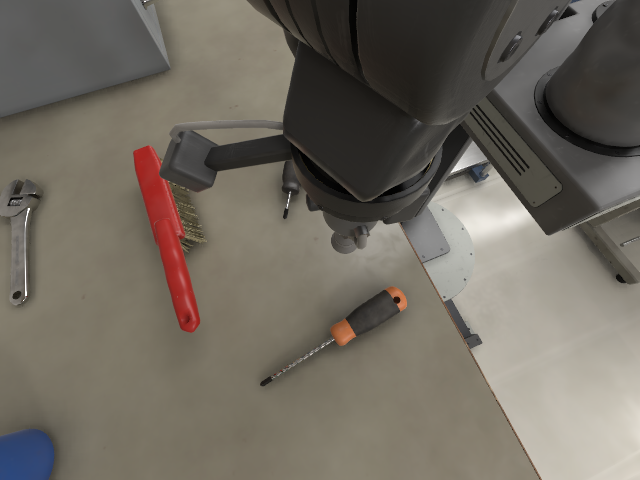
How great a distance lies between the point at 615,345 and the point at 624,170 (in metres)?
1.273

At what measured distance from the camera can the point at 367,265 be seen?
0.373 meters

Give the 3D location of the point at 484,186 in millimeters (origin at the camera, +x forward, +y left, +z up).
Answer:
(1392, -855, 278)

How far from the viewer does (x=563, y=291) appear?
3.893ft

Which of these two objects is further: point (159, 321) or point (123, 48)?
point (123, 48)

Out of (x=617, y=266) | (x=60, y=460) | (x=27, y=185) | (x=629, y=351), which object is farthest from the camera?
(x=617, y=266)

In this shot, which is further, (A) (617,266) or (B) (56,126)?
(A) (617,266)

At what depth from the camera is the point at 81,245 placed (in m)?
0.398

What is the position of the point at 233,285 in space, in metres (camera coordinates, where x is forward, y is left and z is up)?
(0.369, 0.119, -0.063)

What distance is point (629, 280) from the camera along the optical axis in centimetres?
114.9

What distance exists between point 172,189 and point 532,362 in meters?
1.406

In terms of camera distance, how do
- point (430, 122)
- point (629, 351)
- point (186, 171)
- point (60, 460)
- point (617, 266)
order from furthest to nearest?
point (617, 266) → point (629, 351) → point (60, 460) → point (186, 171) → point (430, 122)

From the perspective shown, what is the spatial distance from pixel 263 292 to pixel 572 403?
136.5 cm

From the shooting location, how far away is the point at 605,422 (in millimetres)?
1008

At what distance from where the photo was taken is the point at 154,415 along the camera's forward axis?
31.5 cm

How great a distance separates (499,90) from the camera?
0.366 m

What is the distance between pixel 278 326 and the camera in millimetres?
347

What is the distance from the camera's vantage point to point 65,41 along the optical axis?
17.26 inches

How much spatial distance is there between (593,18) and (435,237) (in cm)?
69.0

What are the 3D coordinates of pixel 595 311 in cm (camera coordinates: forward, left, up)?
(115.2, -118.4, -30.7)

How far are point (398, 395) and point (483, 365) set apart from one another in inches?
40.11

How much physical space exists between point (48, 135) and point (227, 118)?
1.054 feet

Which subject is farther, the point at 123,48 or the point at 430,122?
the point at 123,48
